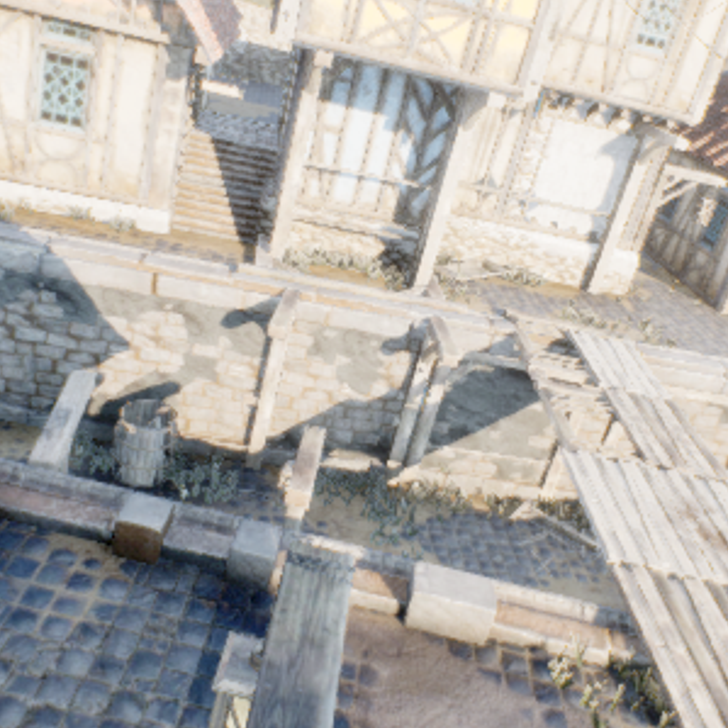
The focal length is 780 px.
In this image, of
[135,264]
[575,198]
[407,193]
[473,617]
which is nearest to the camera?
[473,617]

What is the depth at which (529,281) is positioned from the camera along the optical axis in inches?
647

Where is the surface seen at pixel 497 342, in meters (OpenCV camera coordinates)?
(2.34, -0.45, 13.58)

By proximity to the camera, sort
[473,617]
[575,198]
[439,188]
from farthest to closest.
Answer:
[575,198] → [439,188] → [473,617]

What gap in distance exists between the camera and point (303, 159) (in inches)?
508

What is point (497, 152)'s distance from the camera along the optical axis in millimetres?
15782

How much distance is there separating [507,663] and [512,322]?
7.74 metres

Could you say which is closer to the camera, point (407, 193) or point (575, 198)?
point (407, 193)

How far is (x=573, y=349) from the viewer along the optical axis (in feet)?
45.5

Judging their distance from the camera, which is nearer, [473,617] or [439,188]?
[473,617]

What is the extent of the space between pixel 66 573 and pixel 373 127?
964 centimetres

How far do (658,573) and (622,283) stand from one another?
33.8 feet

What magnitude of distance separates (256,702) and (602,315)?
14.5 meters

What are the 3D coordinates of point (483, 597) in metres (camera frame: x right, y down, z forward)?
(1.05, 2.01, 7.08)

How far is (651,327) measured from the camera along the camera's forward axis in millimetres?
14833

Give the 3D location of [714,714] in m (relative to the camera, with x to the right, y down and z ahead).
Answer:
(2.90, 2.85, 6.72)

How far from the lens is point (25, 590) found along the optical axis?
255 inches

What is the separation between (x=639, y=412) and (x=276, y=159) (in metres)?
8.63

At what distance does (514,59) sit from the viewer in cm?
1140

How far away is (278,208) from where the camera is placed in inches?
523

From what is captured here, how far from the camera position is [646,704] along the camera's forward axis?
701 centimetres

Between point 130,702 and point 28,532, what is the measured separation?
1.98 m

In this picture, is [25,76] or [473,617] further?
[25,76]
